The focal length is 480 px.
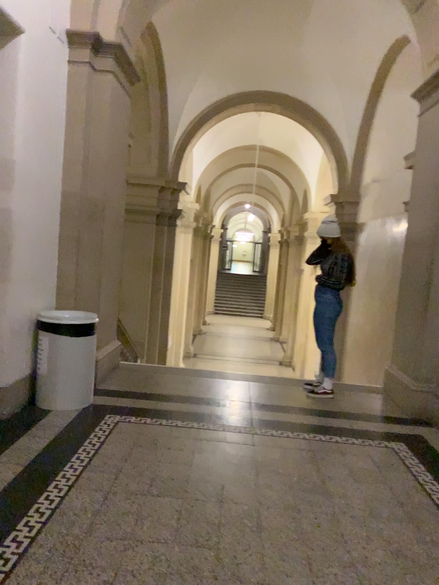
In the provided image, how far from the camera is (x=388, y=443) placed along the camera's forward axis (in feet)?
11.6

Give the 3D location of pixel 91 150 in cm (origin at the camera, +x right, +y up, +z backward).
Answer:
(-112, 119, -427)

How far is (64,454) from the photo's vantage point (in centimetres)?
294

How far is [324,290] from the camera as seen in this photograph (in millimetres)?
4594

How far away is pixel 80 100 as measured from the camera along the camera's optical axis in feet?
13.5

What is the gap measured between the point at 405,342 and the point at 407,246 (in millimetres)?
914

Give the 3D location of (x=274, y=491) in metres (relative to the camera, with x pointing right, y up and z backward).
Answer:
(0.31, -1.14, -2.69)

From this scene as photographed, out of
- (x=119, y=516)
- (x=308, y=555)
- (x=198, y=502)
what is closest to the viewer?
(x=308, y=555)

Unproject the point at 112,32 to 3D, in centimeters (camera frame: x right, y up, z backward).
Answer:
(-96, 228, -434)

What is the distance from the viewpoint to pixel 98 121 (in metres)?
4.30

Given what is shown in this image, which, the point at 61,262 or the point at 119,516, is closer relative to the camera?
the point at 119,516

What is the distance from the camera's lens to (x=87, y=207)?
4.28 m

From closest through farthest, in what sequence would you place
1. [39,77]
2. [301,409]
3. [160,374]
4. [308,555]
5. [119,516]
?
[308,555] < [119,516] < [39,77] < [301,409] < [160,374]

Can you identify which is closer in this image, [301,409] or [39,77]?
[39,77]

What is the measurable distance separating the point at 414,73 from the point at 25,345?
437 centimetres

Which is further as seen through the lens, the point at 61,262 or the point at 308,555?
the point at 61,262

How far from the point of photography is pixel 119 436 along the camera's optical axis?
10.8 feet

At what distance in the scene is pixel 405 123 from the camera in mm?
4871

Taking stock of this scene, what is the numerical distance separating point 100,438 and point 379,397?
274 centimetres

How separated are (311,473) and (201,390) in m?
1.69

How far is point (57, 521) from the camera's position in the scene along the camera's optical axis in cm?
226

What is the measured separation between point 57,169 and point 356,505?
11.0ft

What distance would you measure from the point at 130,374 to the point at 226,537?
2681mm
